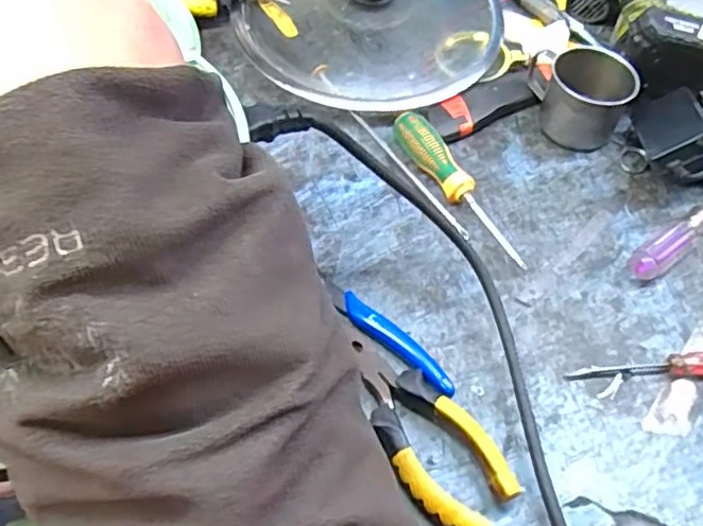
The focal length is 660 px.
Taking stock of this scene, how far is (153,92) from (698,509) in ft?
1.197

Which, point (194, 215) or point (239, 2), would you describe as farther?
point (239, 2)

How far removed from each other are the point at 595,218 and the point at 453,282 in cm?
13.0

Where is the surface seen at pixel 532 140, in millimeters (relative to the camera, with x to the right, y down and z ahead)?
(155, -105, 547)

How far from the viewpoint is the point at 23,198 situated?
186 mm

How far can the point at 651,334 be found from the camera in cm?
44.3

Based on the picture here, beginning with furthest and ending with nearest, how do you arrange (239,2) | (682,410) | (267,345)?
(239,2) → (682,410) → (267,345)

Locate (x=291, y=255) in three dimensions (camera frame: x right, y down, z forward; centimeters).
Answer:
(-2.0, -0.3, 22.6)

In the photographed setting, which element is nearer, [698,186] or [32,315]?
[32,315]

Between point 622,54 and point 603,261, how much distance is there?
7.25 inches

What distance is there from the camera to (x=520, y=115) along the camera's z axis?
0.560 meters

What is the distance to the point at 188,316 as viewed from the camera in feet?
0.653

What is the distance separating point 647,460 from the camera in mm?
398

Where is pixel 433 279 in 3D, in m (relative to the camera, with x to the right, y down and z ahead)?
(0.058, 0.010, 0.464)

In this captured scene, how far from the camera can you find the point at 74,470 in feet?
0.682

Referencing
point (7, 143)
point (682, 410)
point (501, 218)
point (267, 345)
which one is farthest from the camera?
point (501, 218)

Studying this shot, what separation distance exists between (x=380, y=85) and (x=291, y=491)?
391 millimetres

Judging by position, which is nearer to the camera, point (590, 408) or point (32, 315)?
point (32, 315)

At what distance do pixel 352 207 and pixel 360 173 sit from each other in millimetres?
34

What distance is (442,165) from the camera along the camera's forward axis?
0.499m

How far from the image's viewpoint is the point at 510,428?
1.342 ft

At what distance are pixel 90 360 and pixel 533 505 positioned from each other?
0.275 m

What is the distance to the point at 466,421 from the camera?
1.287 ft
